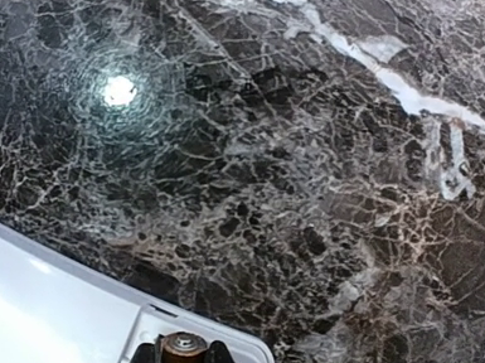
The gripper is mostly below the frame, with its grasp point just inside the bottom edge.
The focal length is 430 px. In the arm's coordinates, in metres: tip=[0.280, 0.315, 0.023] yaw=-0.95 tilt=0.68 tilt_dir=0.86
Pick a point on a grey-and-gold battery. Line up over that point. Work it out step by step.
Grey-and-gold battery: pixel (182, 348)
Where the gripper would land: (192, 344)
Offset right in the image ~ 0.003 m
Offset up in the image ~ 0.006 m
Image right, in the arm's axes = (cos(yaw), sin(yaw)) = (cos(-0.95), sin(-0.95)) = (0.582, -0.813)
Image up, in the arm's axes = (-sin(yaw), cos(yaw)) = (0.813, 0.582)
Move = offset right * image right + offset up * image up = 0.003 * (0.582, -0.813) + 0.006 * (0.813, 0.582) = (0.007, 0.001) m
Target = tip + move = (0.280, 0.315) + (0.007, 0.001) = (0.287, 0.316) m
Distance to move = sqrt(0.007**2 + 0.001**2) = 0.007 m
Lined up to begin with (within 0.02 m)? 0.007 < 0.02, so yes
